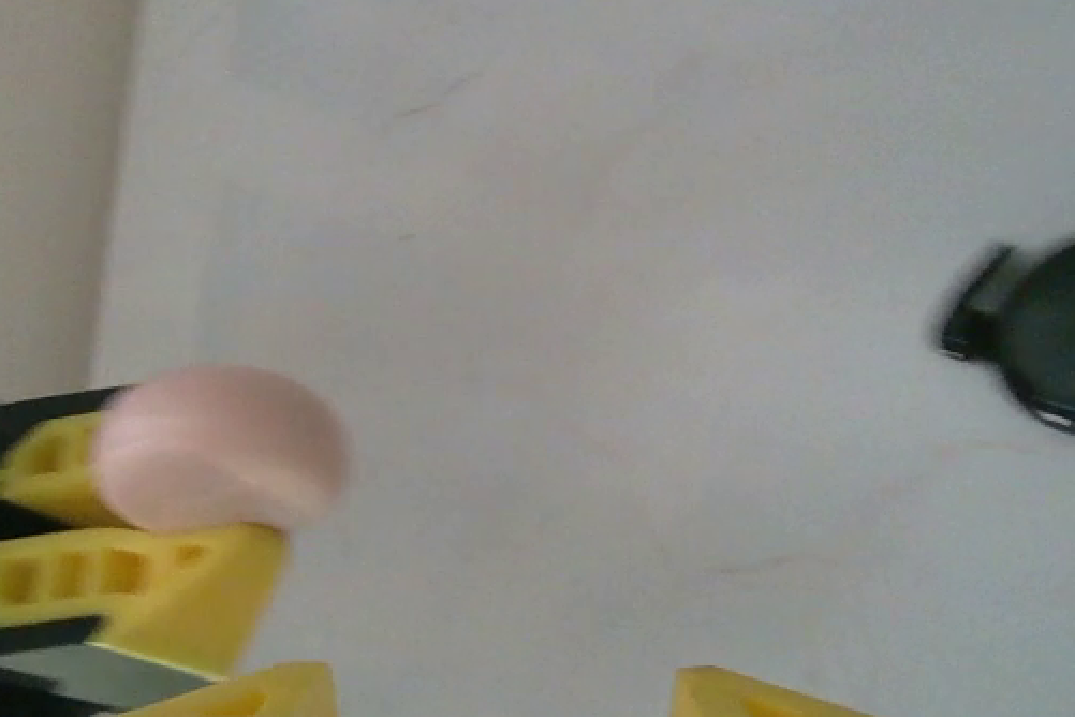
[request] Does the case near x=217, y=445 measure under 0.83 inches across?
a) Yes b) No
[reply] b
[request] Which side of the image should the case near x=217, y=445 move toward to become horizontally centred?
a) left b) right
[reply] b
